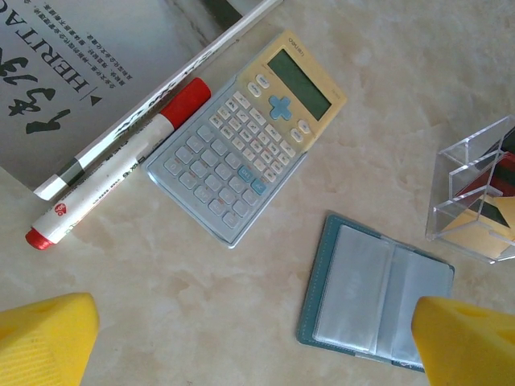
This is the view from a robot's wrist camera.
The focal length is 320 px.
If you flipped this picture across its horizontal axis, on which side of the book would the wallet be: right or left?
Right
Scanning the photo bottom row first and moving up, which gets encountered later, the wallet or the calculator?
The calculator
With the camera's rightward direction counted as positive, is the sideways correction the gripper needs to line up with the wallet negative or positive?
Positive
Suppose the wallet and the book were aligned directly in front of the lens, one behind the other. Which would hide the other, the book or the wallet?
The book
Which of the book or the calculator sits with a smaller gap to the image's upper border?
The book
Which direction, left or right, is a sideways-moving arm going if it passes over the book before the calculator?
Right
